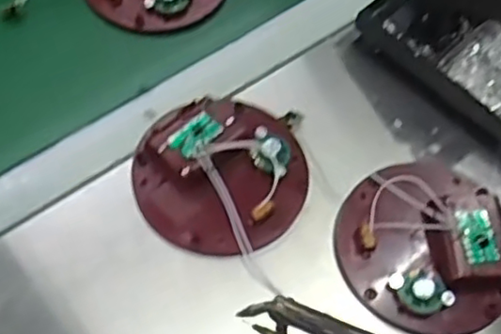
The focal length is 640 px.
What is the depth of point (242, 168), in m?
0.433
